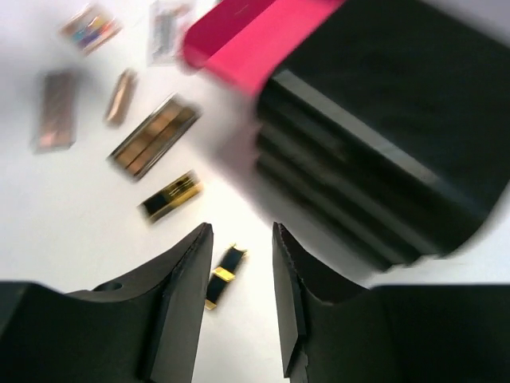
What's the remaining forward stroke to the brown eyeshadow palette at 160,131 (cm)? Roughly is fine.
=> I'd say 26 cm.
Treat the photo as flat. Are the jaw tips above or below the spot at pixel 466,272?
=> The jaw tips appear above the spot at pixel 466,272 in the photo.
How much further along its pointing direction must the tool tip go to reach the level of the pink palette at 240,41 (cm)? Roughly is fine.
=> About 25 cm.
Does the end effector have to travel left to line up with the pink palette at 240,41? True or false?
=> true
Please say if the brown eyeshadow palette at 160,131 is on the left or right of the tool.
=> Looks like left.
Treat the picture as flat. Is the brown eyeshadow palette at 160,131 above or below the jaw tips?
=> In the picture, the brown eyeshadow palette at 160,131 is above the jaw tips.
